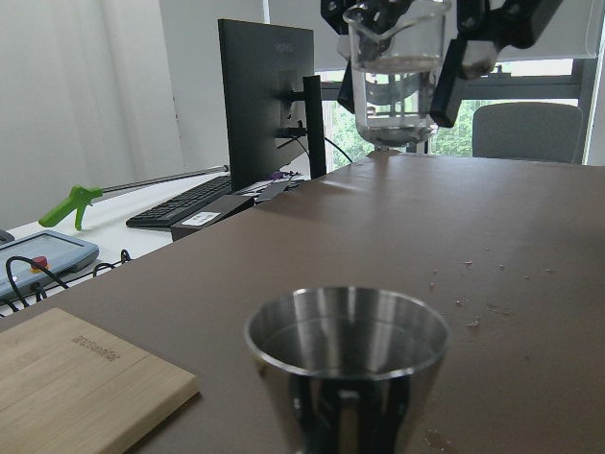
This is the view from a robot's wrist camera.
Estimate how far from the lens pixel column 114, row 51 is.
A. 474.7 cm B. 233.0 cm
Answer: B
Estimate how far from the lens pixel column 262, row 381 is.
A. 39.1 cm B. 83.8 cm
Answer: A
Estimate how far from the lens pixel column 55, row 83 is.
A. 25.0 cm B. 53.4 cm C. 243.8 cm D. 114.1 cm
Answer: C
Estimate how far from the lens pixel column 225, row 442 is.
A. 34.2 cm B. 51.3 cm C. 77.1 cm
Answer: A
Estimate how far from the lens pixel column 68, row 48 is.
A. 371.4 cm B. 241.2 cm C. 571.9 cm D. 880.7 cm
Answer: B
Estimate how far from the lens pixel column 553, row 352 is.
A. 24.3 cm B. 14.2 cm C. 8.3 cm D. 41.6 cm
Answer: D
